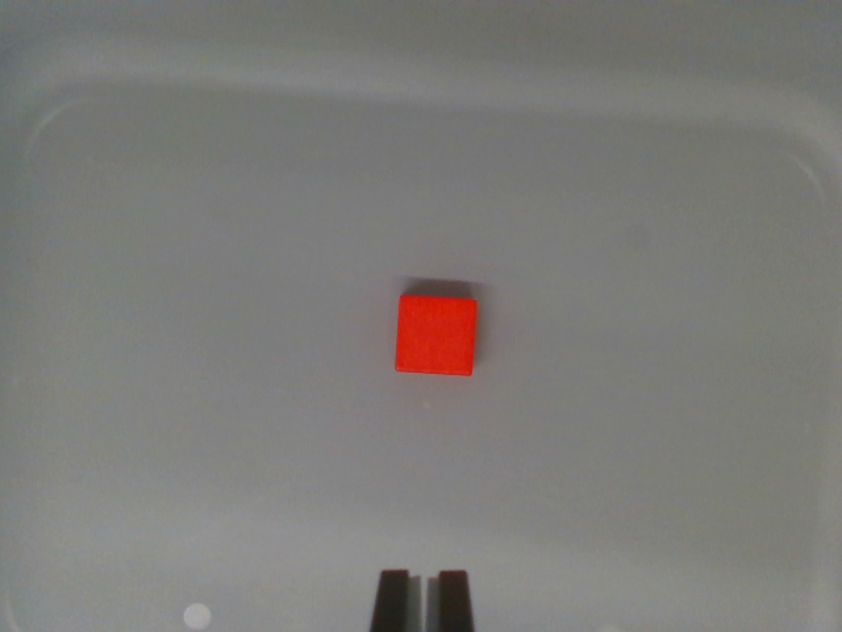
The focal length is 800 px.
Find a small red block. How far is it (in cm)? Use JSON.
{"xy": [436, 335], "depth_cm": 45.4}
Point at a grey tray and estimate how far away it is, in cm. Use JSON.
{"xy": [53, 119], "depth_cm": 46.2}
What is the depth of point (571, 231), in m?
0.475
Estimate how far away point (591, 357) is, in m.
0.477
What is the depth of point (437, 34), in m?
0.466
